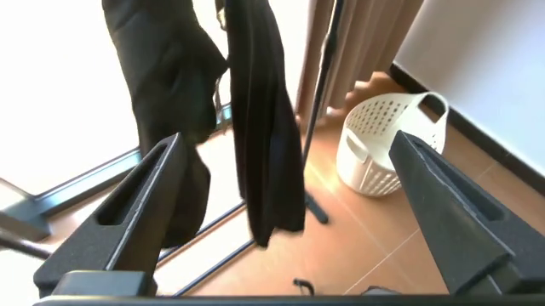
Q1. From where this photo was taken, how far away is pixel (x=35, y=232)?
A1. It's roughly 1.2 m from the lens.

Q2. How far off is pixel (x=98, y=124) from whoever took this picture?
A2. 1.2 m, roughly.

Q3. Depth reading at pixel (x=383, y=209)?
A3. I'd estimate 1.3 m.

